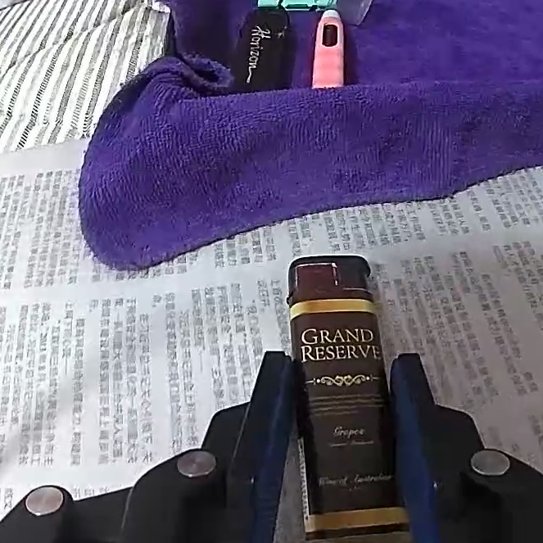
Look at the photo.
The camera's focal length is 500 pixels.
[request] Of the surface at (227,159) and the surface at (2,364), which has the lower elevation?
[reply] surface at (2,364)
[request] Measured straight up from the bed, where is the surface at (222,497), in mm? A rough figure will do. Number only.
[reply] 38
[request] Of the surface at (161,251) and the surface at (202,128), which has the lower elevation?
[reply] surface at (161,251)
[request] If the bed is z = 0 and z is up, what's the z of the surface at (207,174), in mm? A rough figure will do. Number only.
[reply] 21
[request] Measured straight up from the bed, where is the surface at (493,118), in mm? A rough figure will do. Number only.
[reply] 28
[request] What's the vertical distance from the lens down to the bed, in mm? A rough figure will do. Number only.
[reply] 123
